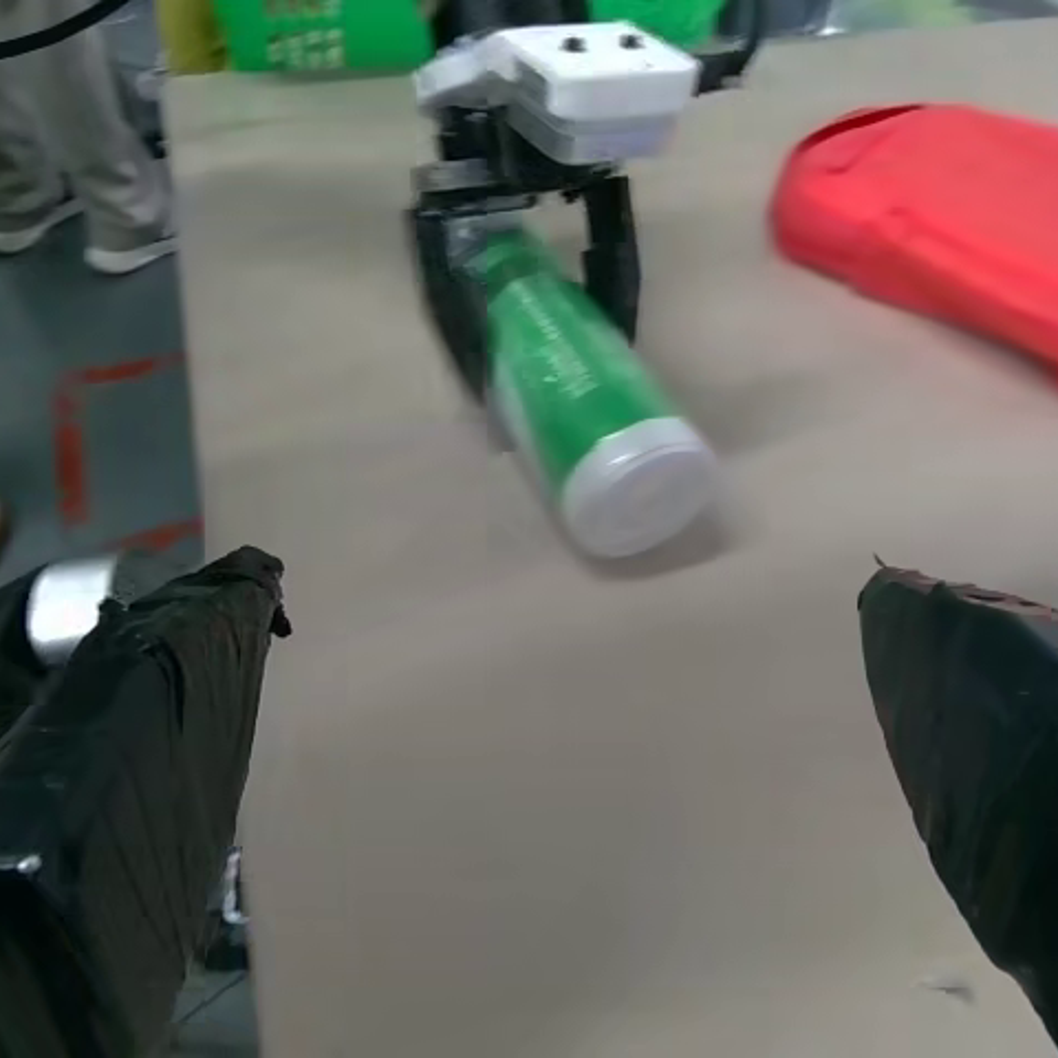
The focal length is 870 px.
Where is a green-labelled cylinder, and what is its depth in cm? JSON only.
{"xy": [622, 463], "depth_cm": 24.9}
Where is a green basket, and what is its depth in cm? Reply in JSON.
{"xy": [274, 34], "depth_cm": 53.9}
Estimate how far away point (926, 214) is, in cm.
38.0
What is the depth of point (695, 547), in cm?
28.3
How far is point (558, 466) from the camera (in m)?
0.266
